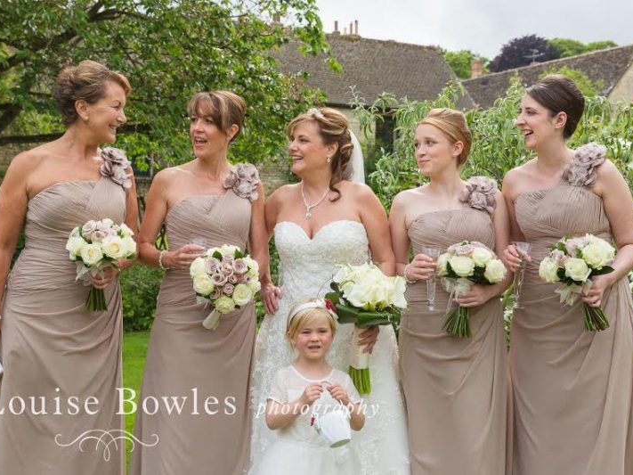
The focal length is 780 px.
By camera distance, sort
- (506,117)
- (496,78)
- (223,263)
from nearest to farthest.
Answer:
(223,263) < (506,117) < (496,78)

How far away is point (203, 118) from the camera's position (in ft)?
16.5

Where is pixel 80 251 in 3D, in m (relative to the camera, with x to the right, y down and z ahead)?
(-1.34, 0.08, 4.47)

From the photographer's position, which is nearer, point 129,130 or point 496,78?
point 129,130

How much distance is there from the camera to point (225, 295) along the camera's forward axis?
15.0 ft

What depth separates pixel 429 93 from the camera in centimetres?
3752

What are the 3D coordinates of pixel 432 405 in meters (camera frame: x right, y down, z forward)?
(0.72, 1.04, 4.88)

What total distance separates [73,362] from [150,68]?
8.33 m

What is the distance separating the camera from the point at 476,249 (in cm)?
448

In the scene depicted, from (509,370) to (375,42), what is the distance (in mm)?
35509

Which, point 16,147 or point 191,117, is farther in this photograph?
point 16,147

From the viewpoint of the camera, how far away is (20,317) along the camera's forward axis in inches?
184

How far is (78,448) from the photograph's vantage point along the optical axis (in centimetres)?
477

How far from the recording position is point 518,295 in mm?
4674

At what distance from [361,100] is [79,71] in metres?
3.91

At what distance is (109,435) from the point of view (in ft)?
16.1

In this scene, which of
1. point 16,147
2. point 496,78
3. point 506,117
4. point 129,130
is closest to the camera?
point 506,117

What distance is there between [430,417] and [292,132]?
82.2 inches

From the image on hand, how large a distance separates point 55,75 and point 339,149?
8063 mm

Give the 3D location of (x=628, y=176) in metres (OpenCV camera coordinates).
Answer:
(2.62, -0.51, 6.55)

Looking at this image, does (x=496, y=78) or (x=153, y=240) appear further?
(x=496, y=78)

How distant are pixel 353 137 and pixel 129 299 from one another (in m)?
10.7

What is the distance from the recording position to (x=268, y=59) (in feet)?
44.4
